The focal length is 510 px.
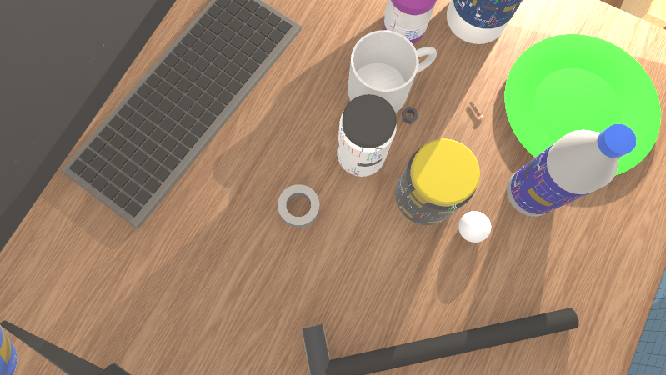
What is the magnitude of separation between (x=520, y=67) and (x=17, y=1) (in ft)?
2.05

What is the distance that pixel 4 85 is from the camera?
581mm

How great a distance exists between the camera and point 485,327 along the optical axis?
61.8 centimetres

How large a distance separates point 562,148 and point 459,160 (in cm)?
10.5

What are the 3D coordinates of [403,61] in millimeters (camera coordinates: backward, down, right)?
(-682, -170, 94)

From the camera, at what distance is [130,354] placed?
2.028ft

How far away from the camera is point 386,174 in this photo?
2.234 feet

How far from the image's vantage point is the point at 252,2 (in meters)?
0.72

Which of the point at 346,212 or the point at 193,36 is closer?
the point at 346,212

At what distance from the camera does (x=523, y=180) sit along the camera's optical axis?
62.4 centimetres

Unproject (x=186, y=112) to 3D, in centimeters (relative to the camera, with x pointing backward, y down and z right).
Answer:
(-68.3, -10.2, -19.8)

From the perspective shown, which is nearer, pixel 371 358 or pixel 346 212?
pixel 371 358

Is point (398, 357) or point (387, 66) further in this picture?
point (387, 66)

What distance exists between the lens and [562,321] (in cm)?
61.3

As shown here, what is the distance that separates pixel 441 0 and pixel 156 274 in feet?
1.82

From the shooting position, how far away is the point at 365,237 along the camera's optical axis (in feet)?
2.16

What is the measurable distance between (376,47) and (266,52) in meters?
0.15

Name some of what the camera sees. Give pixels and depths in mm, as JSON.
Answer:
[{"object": "keyboard", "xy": [181, 103], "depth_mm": 682}, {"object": "bottle", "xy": [569, 169], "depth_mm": 525}, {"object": "plate", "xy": [580, 94], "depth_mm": 711}, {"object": "mug", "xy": [386, 67], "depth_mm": 716}]
